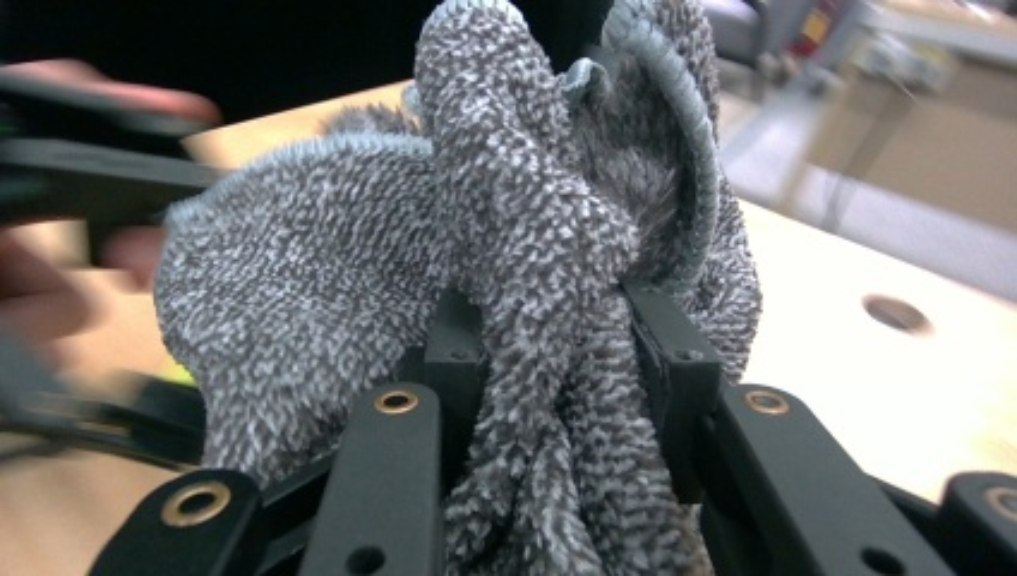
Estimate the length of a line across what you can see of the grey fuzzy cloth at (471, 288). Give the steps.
Real size ≈ 12.8 cm
Edge pixels: (157, 288), (759, 288)
Size in the image = 759 - 157 = 602 px
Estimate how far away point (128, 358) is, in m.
0.265
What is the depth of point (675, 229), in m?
0.112
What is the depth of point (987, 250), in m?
1.504
